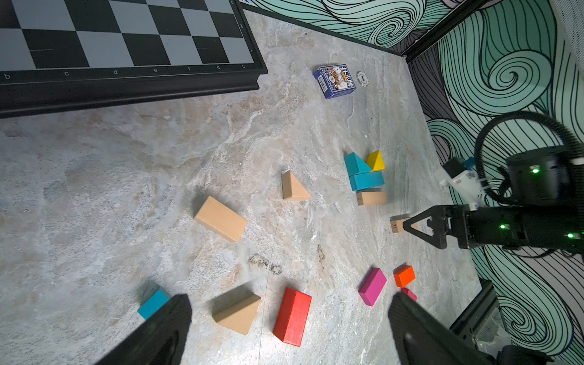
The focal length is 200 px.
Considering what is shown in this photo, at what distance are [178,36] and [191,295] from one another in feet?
1.010

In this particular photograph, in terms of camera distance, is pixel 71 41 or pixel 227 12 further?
pixel 227 12

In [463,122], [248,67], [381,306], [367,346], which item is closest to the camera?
[248,67]

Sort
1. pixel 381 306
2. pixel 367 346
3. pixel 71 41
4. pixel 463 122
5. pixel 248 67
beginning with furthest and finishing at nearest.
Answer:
pixel 463 122 → pixel 381 306 → pixel 367 346 → pixel 248 67 → pixel 71 41

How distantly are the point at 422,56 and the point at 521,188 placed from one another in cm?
57.2

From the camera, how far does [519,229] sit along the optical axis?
0.297 m

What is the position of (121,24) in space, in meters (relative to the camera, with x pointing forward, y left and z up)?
(0.237, 0.193, 0.176)

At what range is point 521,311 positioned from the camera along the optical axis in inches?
22.62

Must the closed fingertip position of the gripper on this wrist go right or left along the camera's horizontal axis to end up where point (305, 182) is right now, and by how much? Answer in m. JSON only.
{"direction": "right", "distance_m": 0.031}

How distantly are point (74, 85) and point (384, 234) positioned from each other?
514mm

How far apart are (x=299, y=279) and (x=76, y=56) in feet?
1.203

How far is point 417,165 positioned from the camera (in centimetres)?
55.4

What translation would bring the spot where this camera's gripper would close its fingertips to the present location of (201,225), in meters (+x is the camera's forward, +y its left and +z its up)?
(0.166, 0.110, 0.004)

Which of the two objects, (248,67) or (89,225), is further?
(248,67)

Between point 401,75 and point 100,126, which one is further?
point 401,75

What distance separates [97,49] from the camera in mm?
220

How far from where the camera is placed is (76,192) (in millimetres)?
216

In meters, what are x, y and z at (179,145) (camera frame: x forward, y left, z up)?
(0.276, 0.146, 0.052)

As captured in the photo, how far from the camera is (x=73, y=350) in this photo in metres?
0.192

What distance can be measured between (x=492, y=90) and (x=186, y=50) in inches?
29.58

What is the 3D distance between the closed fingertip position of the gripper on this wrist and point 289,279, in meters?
0.230

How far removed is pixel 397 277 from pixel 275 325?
0.272m

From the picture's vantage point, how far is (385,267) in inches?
16.29

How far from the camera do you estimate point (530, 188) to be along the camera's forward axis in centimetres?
27.5

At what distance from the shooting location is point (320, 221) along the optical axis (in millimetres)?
360

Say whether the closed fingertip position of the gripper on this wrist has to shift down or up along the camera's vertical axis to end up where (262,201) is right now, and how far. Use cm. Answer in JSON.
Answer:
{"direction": "up", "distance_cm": 2.9}

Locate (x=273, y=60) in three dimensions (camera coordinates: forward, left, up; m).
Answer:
(0.388, 0.028, 0.223)
